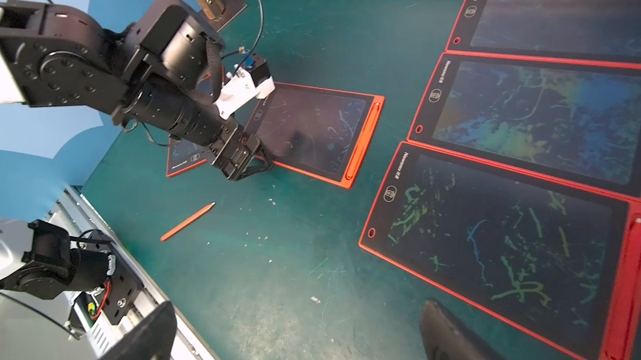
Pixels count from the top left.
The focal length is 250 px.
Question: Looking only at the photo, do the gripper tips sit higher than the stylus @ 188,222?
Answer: No.

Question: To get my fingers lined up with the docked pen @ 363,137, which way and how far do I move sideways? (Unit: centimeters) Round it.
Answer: 10 centimeters right.

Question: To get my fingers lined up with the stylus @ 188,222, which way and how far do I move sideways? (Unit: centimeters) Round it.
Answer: 19 centimeters left.

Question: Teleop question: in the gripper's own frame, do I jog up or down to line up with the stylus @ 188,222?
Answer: Down.

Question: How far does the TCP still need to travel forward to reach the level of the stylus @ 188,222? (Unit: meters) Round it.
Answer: 0.29 meters.

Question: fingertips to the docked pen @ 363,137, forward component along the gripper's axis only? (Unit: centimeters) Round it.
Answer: 29 centimeters.

